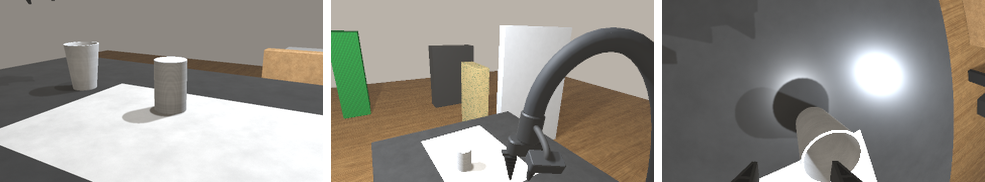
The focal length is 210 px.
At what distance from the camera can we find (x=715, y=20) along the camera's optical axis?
237mm

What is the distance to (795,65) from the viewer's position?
11.23 inches

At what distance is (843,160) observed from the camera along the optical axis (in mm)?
262

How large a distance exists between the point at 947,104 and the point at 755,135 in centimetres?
37.6

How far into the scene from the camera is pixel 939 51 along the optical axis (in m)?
0.354

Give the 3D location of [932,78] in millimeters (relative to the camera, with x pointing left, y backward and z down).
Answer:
(-204, -366, -22)

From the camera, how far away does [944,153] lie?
44.9 cm

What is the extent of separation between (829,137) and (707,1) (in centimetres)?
25.0

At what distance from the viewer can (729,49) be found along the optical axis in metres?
0.253

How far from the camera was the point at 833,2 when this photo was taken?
0.276 meters

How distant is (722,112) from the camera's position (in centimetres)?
27.3

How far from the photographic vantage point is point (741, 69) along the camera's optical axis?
26.5 centimetres

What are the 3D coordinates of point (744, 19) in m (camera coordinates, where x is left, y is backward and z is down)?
(0.099, -0.248, -0.091)

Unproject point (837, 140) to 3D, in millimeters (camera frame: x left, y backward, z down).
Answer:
(-20, -290, 67)
